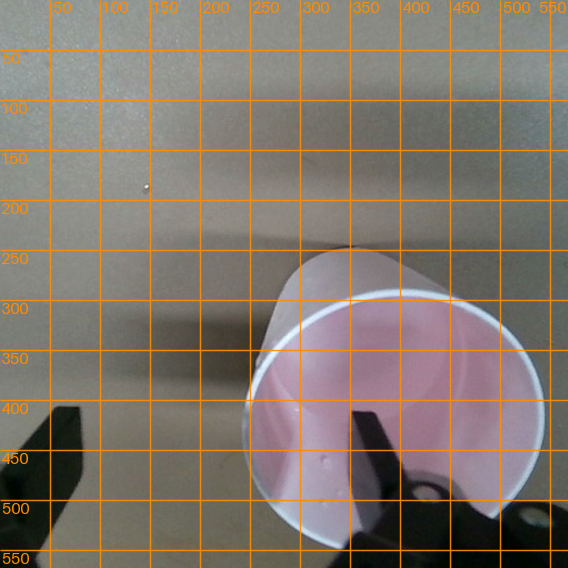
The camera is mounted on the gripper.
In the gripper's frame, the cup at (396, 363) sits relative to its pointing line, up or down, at 1.0 cm up.
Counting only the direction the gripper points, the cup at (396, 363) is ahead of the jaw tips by 5.3 cm.
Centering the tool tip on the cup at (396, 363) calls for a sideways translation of 7.1 cm right.
